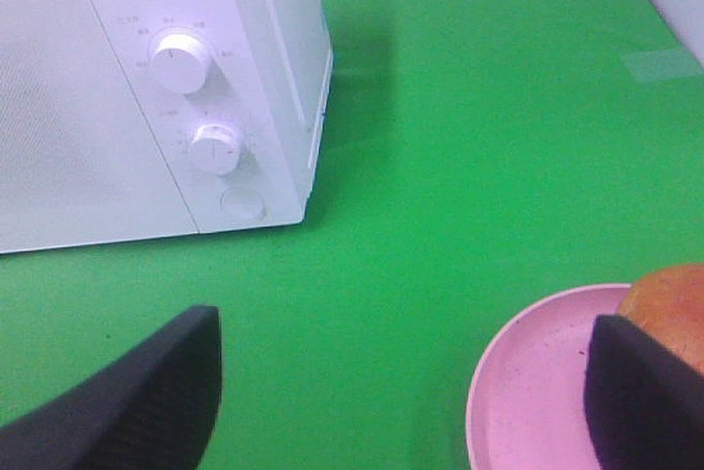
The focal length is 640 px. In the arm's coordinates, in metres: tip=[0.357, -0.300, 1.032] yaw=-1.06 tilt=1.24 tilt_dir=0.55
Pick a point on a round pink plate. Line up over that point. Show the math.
Round pink plate: pixel (538, 410)
Going straight down, the gripper lands: below the image
Error right in the image ≈ 0.053 m
Error up in the image ≈ 0.141 m
Image right, in the arm's axes = (cos(yaw), sin(yaw)) = (cos(-1.06), sin(-1.06)) = (0.489, -0.872)
Image up, in the arm's axes = (-sin(yaw), cos(yaw)) = (0.872, 0.489)
Move = error right × image right + error up × image up = 0.053 × (0.489, -0.872) + 0.141 × (0.872, 0.489) = (0.149, 0.023) m
Target = tip + move = (0.357, -0.300) + (0.149, 0.023) = (0.506, -0.277) m
Distance to move = √(0.149² + 0.023²) = 0.151 m
Already lined up (within 0.02 m)? 0.151 ≥ 0.02, so no
